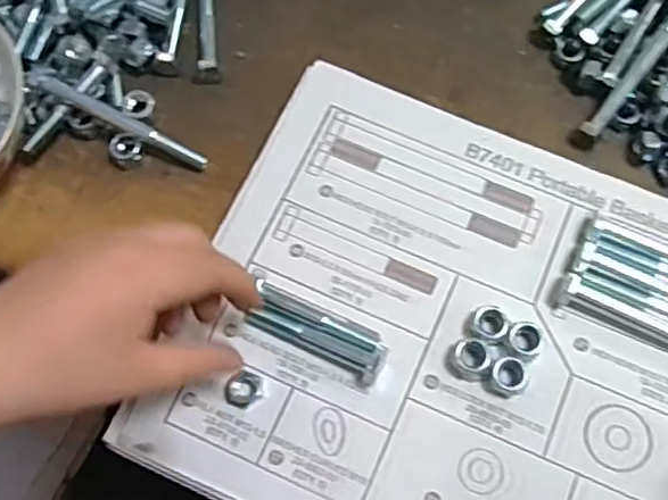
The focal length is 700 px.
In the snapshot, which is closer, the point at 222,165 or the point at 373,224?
the point at 373,224

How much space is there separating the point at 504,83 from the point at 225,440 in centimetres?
26.3

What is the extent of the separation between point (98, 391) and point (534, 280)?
0.700ft

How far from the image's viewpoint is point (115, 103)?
0.423m

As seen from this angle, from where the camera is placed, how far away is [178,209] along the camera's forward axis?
15.83 inches

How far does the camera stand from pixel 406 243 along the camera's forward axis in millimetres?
367

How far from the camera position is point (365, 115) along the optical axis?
1.289 ft

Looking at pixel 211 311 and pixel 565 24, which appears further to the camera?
pixel 565 24

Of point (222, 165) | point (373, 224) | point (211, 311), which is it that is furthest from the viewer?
point (222, 165)

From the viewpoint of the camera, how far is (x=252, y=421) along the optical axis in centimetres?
33.8

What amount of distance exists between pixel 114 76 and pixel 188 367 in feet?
0.697

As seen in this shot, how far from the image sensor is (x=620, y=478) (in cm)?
32.2

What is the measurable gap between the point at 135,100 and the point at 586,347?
290 millimetres

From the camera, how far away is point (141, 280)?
27.3cm

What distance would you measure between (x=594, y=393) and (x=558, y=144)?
0.490ft

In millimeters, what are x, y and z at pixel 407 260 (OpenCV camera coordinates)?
(38, 6, 364)

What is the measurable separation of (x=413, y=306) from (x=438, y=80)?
0.510ft

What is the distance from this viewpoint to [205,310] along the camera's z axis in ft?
1.072

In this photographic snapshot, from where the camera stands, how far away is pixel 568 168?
0.376m

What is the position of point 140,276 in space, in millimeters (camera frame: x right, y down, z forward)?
(-74, 10, 272)

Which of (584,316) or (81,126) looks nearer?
(584,316)

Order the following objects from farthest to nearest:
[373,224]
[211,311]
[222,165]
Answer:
1. [222,165]
2. [373,224]
3. [211,311]

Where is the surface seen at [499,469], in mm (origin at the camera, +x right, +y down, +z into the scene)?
(77, 103, 326)
